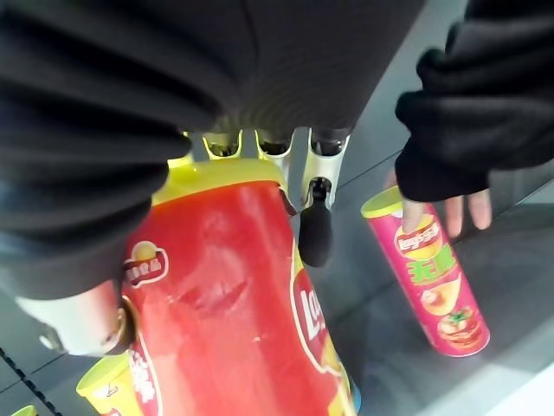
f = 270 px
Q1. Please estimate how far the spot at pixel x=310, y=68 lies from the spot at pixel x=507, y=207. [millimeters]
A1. About 596 millimeters, straight-line.

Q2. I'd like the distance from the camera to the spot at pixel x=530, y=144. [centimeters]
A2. Roughly 17.0 centimeters.

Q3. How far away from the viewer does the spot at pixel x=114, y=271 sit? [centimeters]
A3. Around 7.1 centimeters.

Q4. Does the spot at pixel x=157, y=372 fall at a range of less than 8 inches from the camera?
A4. Yes.

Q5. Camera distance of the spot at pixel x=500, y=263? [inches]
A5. About 15.2 inches from the camera.

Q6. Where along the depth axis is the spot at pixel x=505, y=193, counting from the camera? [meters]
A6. The depth is 0.476 meters.

